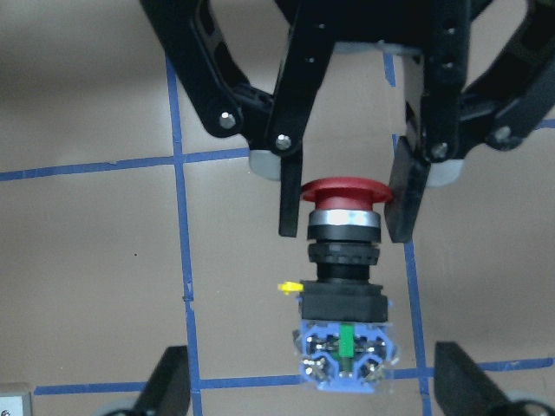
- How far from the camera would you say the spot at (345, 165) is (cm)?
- Somewhere near 43.1 centimetres.
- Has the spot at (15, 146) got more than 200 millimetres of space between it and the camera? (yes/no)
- yes
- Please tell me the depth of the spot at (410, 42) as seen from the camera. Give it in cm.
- The depth is 11.4 centimetres.
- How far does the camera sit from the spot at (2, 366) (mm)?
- The depth is 453 millimetres.
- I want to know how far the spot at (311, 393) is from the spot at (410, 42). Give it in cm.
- approx 39.2 centimetres
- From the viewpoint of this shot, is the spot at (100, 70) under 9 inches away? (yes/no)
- no
